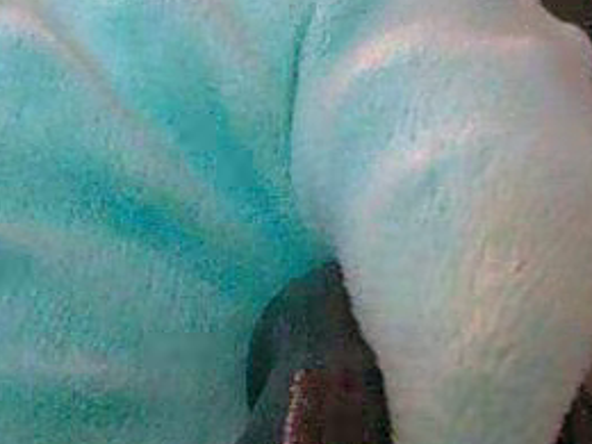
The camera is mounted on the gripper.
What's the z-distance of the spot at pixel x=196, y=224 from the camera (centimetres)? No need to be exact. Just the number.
11
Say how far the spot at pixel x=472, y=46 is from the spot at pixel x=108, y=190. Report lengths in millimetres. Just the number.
44
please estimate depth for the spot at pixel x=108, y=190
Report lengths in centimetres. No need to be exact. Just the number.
11
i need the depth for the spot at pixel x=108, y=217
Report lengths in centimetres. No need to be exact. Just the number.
11
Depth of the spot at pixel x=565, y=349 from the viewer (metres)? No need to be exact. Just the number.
0.06
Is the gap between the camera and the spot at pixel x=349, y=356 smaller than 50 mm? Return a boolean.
False
